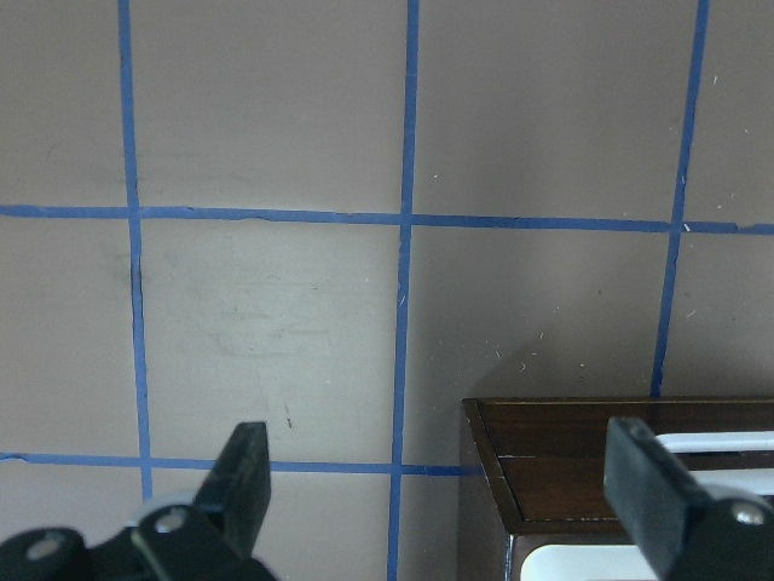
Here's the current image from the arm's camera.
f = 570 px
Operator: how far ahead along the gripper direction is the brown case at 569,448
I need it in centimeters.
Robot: 24.2
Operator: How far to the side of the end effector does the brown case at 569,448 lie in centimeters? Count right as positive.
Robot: +11.1
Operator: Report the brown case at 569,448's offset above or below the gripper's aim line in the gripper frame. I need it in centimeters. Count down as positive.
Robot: +13.2
